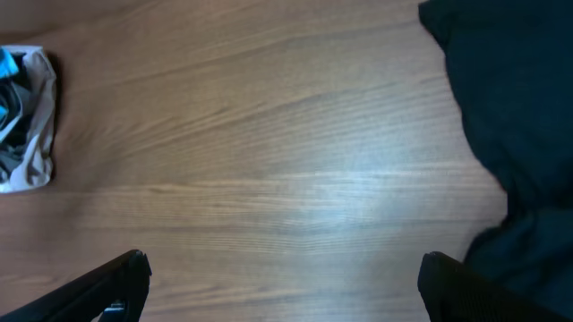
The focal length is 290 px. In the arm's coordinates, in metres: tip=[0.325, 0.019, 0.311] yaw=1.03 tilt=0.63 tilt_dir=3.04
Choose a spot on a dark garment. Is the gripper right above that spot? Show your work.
Dark garment: at (504, 38)
Where the gripper would land: (353, 216)
Error right in the image: about 0.186 m
Error up in the image: about 0.218 m
Image right, in the arm's axes = (cos(yaw), sin(yaw)) = (cos(1.03), sin(1.03)) = (0.515, 0.857)
Image up, in the arm's axes = (-sin(yaw), cos(yaw)) = (-0.857, 0.515)
Move = error right * image right + error up * image up = 0.186 * (0.515, 0.857) + 0.218 * (-0.857, 0.515) = (-0.091, 0.272) m
Goal = tip + move = (0.325, 0.019) + (-0.091, 0.272) = (0.234, 0.291) m
Length of the move = sqrt((-0.091)^2 + 0.272^2) = 0.287 m
Lined up (within 0.02 m)? 0.287 >= 0.02, so no
